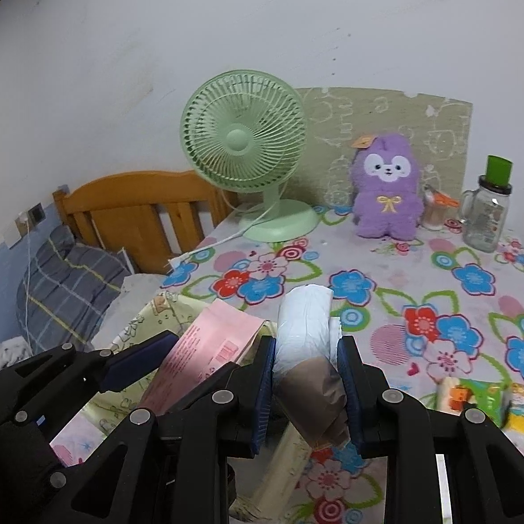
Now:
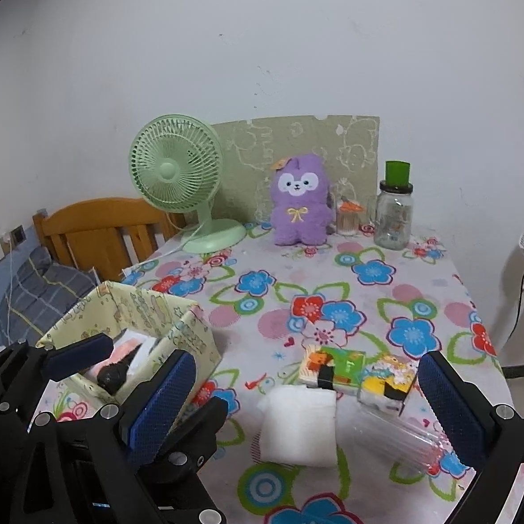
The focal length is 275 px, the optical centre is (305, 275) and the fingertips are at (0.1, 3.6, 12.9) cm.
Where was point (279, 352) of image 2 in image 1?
[403, 382]
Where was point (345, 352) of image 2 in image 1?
[482, 385]
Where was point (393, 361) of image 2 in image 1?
out of view
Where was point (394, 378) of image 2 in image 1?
out of view
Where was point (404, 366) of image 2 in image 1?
out of view
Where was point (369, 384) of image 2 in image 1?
[515, 423]
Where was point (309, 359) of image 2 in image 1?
[450, 396]
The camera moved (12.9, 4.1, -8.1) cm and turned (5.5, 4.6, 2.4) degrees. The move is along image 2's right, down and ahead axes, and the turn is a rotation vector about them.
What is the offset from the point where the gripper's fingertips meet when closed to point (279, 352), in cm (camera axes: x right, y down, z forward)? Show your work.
Same point in image 1: (403, 382)
Lens distortion: too large to triangulate
Depth ≈ 35.4 cm
Right of the camera ≈ -3.5 cm
Down from the camera ≈ 10.2 cm
From the fingertips = (right, down, depth) − fingertips = (-3.5, 10.2, 35.4) − (0.1, 3.6, 12.9) = (-3.6, 6.6, 22.5) cm
Between the fingers? no
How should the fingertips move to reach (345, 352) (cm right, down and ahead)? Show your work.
Same point in image 1: (482, 385)
Lens distortion: too large to triangulate
Depth ≈ 31.4 cm
Right of the camera ≈ 4.7 cm
Down from the camera ≈ 9.1 cm
From the fingertips = (right, down, depth) − fingertips = (4.7, 9.1, 31.4) − (0.1, 3.6, 12.9) = (4.6, 5.5, 18.5) cm
Between the fingers? no
